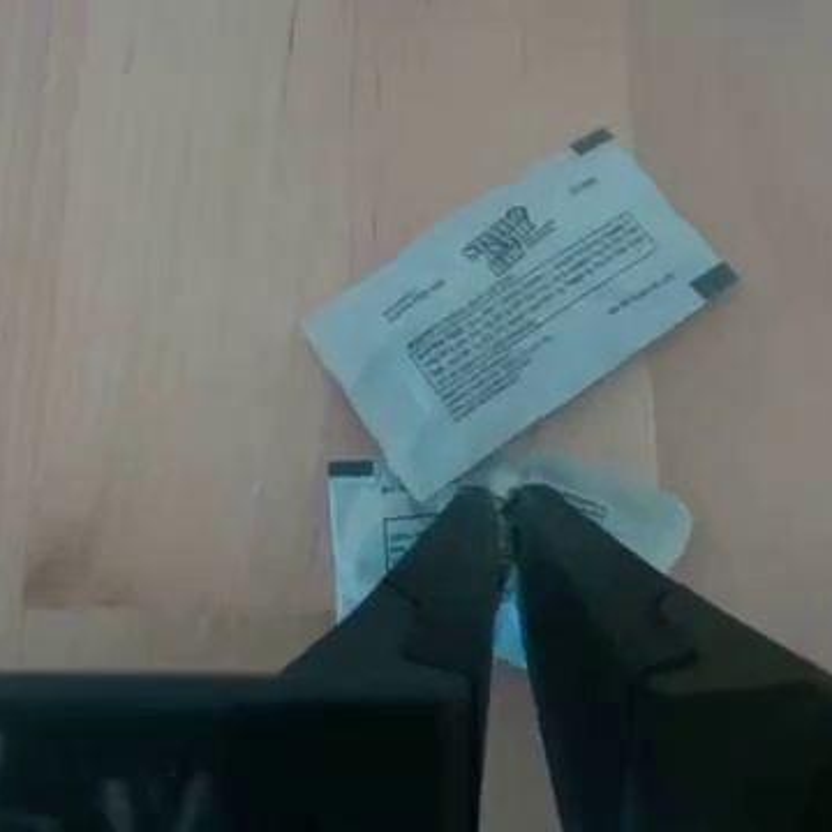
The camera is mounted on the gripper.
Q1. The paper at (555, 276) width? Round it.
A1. Best guess: 3 cm.

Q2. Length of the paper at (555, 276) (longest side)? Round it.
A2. Around 6 cm, longest side.

